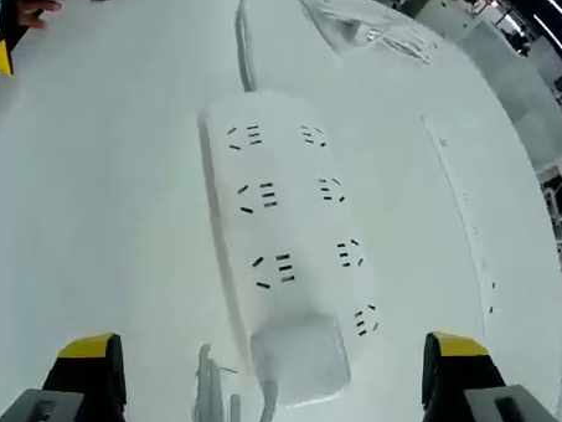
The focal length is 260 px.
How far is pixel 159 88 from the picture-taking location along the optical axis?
0.650 ft

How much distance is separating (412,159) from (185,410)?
308mm

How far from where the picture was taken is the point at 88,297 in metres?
0.13

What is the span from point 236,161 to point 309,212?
57 millimetres

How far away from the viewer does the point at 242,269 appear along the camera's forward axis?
0.14 meters

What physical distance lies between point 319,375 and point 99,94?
0.862 ft

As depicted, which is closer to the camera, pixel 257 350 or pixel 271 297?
pixel 257 350

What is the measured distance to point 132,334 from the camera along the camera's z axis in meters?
0.13

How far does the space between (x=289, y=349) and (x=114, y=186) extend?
15.7cm

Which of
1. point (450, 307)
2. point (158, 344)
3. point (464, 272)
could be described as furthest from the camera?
point (464, 272)

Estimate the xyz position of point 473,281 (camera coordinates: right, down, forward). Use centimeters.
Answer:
(22.1, 7.6, 23.3)

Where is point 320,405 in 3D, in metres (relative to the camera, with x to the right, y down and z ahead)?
(0.029, 0.136, 0.146)

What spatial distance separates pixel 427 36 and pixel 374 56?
0.17 m

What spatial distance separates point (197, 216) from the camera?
17.0 cm

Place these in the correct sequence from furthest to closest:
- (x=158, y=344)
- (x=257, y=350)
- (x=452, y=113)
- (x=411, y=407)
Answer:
(x=452, y=113) → (x=411, y=407) → (x=158, y=344) → (x=257, y=350)

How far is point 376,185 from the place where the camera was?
0.748 feet

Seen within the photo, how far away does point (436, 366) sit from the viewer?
0.07m

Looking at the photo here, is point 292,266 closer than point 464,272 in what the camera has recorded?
Yes

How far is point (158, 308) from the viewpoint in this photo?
14.2cm

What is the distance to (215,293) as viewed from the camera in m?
0.16

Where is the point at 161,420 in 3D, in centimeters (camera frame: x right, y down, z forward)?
(-7.5, 13.1, 11.3)

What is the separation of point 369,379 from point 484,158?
0.40 metres
